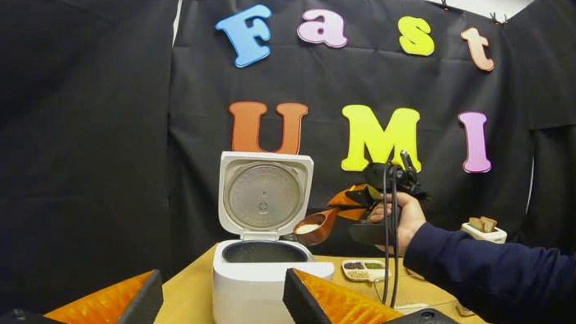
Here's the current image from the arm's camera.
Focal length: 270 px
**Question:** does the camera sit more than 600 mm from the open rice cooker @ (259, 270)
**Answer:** no

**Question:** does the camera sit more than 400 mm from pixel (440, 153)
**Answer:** yes

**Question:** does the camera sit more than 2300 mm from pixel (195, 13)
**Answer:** no

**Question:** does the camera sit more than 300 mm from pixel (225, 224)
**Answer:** yes

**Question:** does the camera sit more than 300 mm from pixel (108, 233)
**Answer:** yes

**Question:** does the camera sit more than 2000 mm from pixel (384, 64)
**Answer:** no

